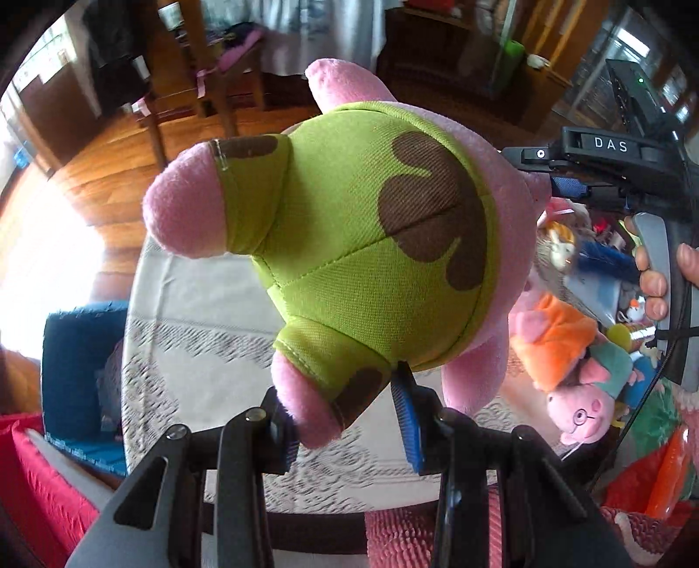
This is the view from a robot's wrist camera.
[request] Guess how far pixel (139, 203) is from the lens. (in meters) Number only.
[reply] 0.875
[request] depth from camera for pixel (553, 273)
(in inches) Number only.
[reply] 14.6
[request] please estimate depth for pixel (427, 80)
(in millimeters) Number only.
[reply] 1306
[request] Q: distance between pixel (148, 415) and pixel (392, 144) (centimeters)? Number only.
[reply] 38.6
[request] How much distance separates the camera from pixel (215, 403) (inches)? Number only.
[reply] 10.7
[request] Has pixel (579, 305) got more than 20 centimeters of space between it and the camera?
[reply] yes
